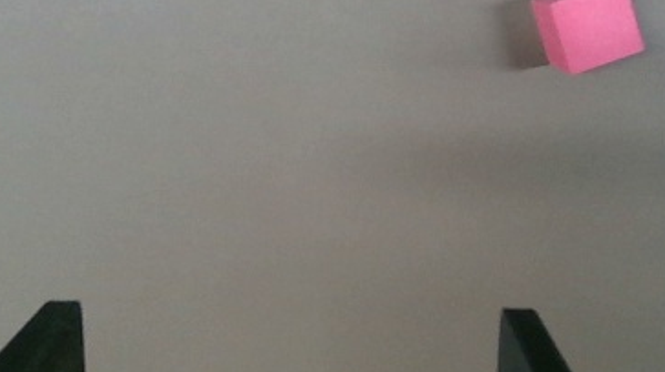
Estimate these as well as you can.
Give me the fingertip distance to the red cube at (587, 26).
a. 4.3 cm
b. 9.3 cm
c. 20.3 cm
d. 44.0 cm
d.
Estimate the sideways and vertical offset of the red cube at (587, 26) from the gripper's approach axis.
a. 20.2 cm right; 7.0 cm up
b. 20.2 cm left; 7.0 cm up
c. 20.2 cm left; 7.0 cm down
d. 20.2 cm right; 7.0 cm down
a.
